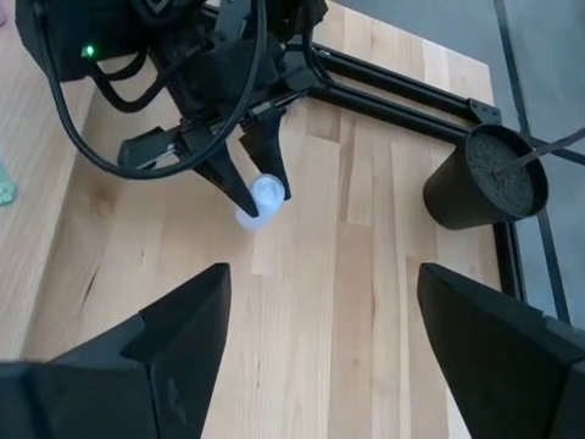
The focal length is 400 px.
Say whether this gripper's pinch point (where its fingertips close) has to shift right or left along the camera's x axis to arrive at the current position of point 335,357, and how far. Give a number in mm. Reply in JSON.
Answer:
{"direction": "right", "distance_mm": 36}

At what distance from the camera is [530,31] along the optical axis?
2665 mm

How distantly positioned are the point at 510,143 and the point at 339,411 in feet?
1.27

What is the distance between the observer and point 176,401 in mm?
71

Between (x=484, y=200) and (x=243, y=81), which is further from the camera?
(x=484, y=200)

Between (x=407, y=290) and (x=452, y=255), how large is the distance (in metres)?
0.09

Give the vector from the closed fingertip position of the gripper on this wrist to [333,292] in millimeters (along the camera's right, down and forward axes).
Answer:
(36, 62, 324)

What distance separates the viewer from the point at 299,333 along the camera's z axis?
0.40m

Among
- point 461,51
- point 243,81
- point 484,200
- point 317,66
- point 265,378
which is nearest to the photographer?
point 243,81

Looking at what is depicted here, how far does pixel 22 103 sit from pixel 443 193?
1.510 ft

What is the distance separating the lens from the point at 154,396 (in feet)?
0.21

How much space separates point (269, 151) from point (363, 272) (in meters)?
0.20

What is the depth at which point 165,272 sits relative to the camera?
0.38 meters

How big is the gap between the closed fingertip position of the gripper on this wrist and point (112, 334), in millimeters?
59

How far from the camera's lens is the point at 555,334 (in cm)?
6.7

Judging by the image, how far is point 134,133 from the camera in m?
0.41

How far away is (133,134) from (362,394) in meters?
0.36

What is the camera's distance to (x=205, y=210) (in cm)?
41.3

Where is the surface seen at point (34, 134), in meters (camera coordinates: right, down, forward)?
(-0.225, -0.074, 0.334)

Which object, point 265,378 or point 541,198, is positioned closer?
point 265,378

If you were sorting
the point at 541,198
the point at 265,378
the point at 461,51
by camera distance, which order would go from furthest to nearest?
the point at 461,51 > the point at 541,198 > the point at 265,378

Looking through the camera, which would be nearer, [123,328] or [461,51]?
[123,328]

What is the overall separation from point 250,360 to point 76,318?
0.16 metres

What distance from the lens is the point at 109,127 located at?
16.03 inches

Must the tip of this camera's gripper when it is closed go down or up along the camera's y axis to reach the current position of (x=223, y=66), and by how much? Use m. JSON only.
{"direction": "up", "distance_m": 0.124}

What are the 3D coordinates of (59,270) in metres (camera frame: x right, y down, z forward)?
(-0.208, 0.045, 0.342)

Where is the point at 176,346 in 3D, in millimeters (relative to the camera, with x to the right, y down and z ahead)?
(-21, 23, 70)
